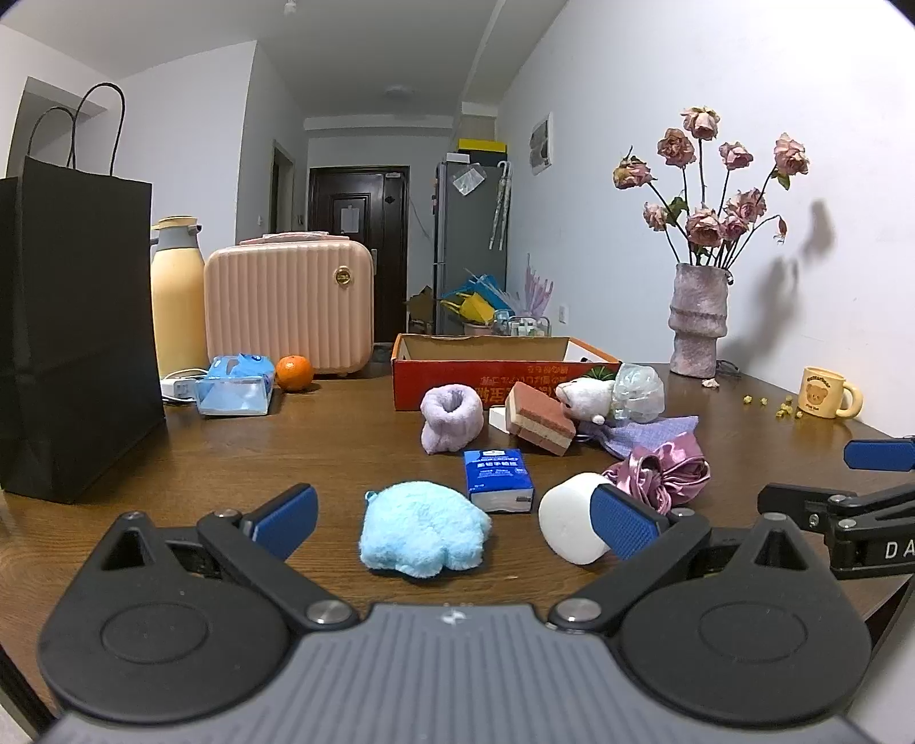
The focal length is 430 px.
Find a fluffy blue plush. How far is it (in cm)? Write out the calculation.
Location: (421, 528)
Edge pixels: (364, 522), (486, 537)
Size in the image = sqrt((486 - 364)^2 + (537 - 522)^2) = 123 px
Actual size ≈ 8.3 cm
Depth = focal length * actual size / size in the image = 430 * 8.3 / 123 = 29.0 cm
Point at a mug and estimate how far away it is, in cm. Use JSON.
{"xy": [818, 386], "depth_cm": 56.6}
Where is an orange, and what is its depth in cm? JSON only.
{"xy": [293, 370], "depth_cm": 63.6}
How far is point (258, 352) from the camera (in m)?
0.687
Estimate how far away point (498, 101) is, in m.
3.289
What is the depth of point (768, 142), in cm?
69.2
